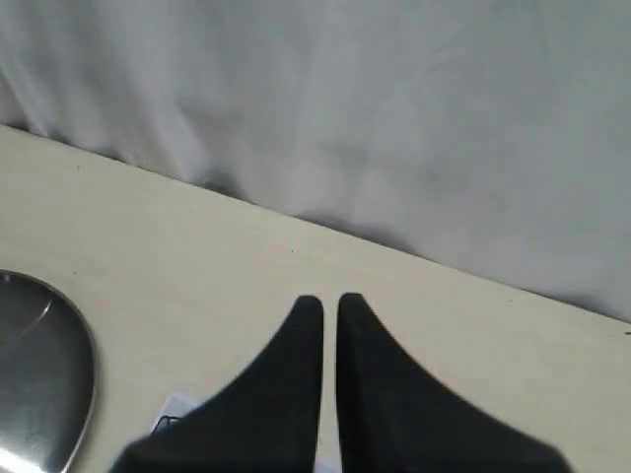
### Given the spot at pixel (x=98, y=112) and the spot at pixel (x=289, y=323), return the one farther from the camera.
the spot at pixel (x=98, y=112)

### Estimate depth: the spot at pixel (x=147, y=79). Roughly is fine.
around 48 centimetres

### The spot at pixel (x=546, y=62) is how far from the camera? Roughly is fine.
around 34 centimetres

### the spot at pixel (x=194, y=147) vs the spot at pixel (x=192, y=24), which is further away
the spot at pixel (x=194, y=147)

### How far away does the spot at pixel (x=209, y=186) sit from the point where this was shot? Roughly is fine.
around 58 centimetres

### Length of the straight line joining the spot at pixel (x=546, y=62) and the spot at pixel (x=289, y=323)? Roughly is fine.
around 32 centimetres

